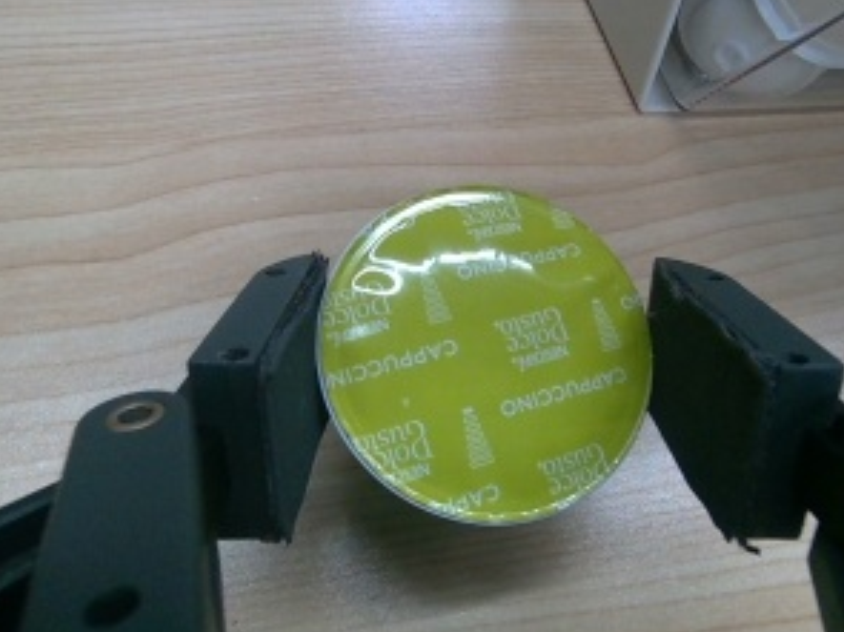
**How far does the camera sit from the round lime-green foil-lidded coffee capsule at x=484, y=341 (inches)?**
That's 3.4 in.

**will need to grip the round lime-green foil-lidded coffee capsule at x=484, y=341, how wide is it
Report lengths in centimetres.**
Probably around 4.8 cm.

